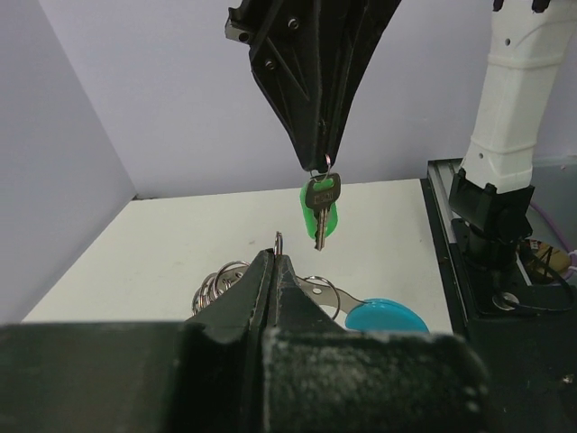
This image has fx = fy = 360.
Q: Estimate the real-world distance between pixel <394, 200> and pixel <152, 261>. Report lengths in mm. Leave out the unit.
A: 482
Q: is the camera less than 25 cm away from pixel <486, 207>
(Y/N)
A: N
